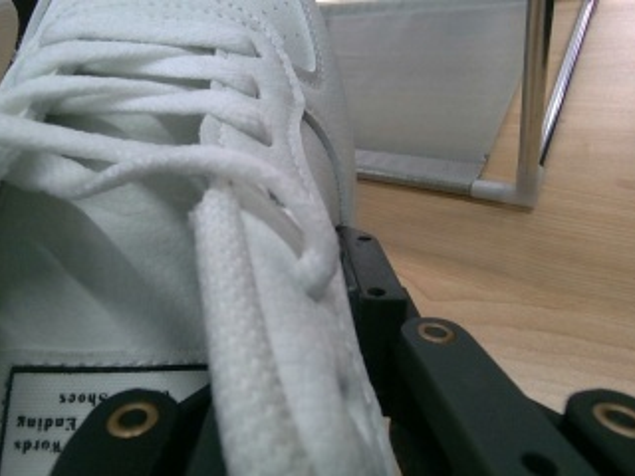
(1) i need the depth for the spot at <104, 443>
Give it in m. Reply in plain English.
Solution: The camera is 0.052 m from the spot at <104, 443>.
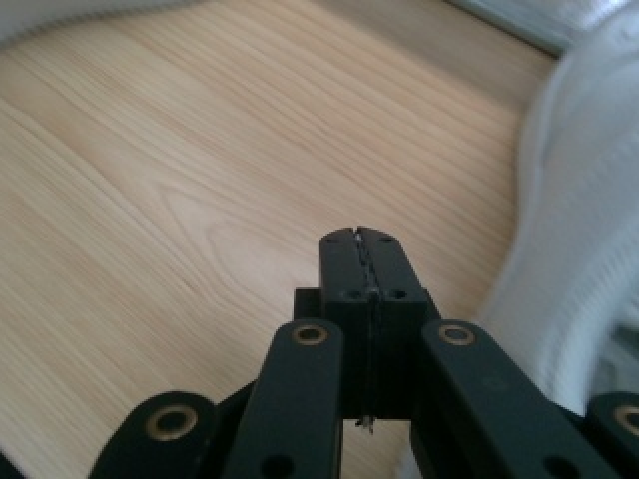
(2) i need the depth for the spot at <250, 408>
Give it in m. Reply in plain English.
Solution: The camera is 0.054 m from the spot at <250, 408>.
